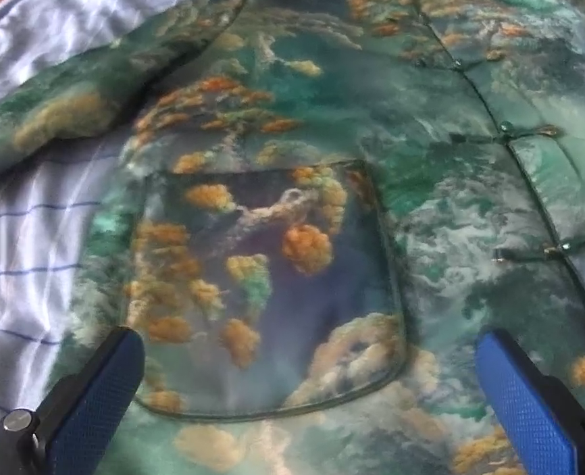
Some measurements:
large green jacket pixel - column 379, row 200
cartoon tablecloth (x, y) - Not in frame
